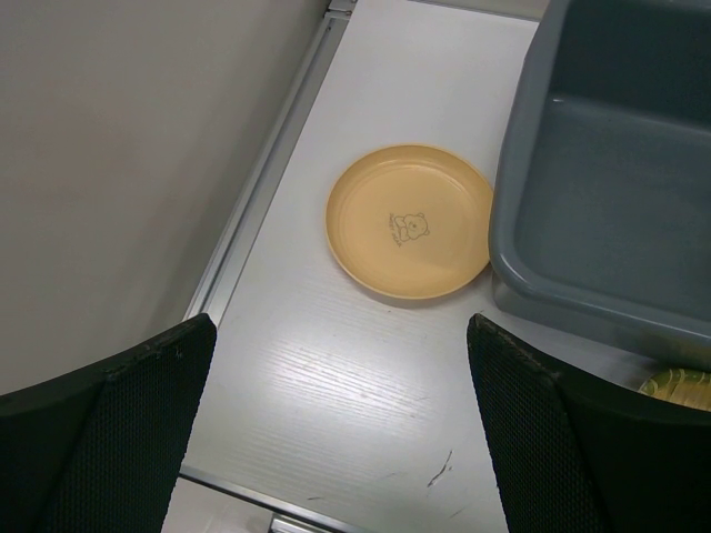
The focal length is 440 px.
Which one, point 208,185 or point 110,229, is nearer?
point 110,229

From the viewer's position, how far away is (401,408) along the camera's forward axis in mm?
439

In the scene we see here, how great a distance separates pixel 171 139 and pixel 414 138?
0.961 feet

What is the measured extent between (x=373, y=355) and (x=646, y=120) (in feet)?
1.50

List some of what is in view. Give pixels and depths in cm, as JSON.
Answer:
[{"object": "plate", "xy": [410, 222], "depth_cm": 51.3}]

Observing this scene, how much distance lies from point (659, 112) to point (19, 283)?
0.70m

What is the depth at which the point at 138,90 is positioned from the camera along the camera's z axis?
377 mm

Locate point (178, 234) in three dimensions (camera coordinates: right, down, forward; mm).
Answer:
(-201, -40, 492)

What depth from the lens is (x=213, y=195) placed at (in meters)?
0.54

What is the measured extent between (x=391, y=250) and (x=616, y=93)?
346 millimetres

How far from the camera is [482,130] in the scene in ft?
1.84

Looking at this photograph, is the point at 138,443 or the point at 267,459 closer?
the point at 138,443

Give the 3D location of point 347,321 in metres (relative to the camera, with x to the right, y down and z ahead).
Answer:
(-0.009, 0.055, 0.475)

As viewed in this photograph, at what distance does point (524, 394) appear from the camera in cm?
9.6

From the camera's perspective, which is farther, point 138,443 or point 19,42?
point 19,42

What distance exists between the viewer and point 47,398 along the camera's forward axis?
0.08 meters

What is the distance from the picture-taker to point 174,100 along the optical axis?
427 mm

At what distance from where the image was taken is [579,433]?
73 millimetres
